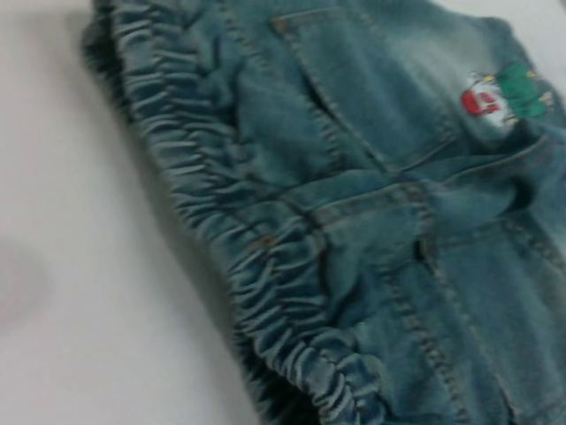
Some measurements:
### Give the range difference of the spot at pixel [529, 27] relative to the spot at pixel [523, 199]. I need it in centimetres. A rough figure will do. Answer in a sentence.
Behind the spot at pixel [523, 199], at a greater camera distance, sits the spot at pixel [529, 27], by 29 centimetres.

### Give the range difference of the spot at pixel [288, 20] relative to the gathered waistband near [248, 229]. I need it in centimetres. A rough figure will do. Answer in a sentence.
Behind the gathered waistband near [248, 229], at a greater camera distance, sits the spot at pixel [288, 20], by 12 centimetres.

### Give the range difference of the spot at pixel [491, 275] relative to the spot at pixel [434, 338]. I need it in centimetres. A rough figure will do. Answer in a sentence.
Behind the spot at pixel [434, 338], at a greater camera distance, sits the spot at pixel [491, 275], by 5 centimetres.

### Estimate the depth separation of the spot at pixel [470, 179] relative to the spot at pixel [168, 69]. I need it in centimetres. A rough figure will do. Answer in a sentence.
The camera's distance to the spot at pixel [470, 179] is greater than its distance to the spot at pixel [168, 69] by 7 centimetres.

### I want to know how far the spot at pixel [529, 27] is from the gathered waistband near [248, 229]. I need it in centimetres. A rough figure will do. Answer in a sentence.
Measured in 3D, the distance from the spot at pixel [529, 27] to the gathered waistband near [248, 229] is 56 centimetres.

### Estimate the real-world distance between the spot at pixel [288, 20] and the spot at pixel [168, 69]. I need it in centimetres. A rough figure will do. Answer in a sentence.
The real-world distance between the spot at pixel [288, 20] and the spot at pixel [168, 69] is approximately 13 centimetres.

